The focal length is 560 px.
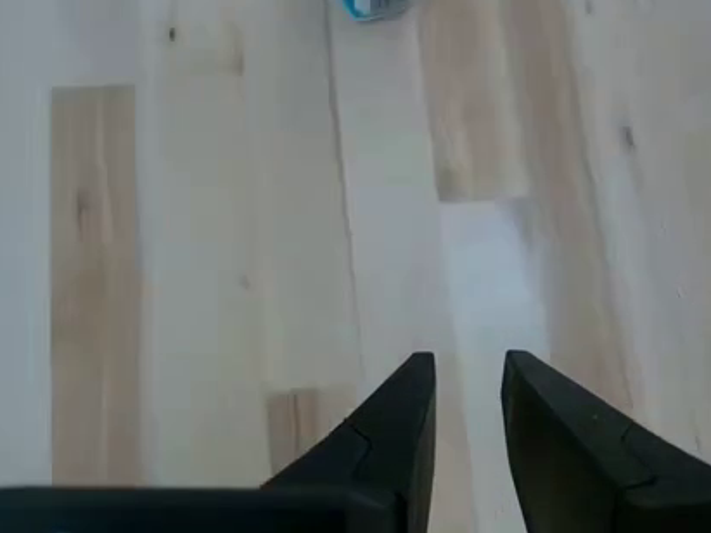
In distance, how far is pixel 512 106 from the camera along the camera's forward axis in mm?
275

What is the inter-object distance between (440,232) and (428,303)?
0.112 ft

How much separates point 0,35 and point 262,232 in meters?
0.153

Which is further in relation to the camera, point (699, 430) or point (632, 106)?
point (632, 106)

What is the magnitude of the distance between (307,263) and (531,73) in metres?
0.148

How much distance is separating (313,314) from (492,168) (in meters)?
0.109

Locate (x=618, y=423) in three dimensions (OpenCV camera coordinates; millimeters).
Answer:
(35, 21, 71)

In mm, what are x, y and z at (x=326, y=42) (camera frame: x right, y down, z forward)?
(-13, -109, 282)

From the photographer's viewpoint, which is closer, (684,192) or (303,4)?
(684,192)

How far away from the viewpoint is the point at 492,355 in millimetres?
250

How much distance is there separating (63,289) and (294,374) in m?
0.106

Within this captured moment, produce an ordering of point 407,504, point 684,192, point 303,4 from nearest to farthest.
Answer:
point 407,504 → point 684,192 → point 303,4

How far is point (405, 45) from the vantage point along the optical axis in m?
0.281

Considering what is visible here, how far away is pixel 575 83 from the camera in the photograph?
277mm

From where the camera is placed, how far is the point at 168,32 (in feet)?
0.927

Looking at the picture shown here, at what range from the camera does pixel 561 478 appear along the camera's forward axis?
0.072m

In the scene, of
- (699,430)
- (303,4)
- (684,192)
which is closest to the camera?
(699,430)

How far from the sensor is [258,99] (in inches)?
10.84

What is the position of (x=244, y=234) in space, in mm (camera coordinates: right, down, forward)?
(-49, -14, 262)

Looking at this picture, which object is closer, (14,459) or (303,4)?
(14,459)

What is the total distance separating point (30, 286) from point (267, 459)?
127mm

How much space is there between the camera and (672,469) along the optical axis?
0.059 metres

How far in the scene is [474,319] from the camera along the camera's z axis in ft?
0.831
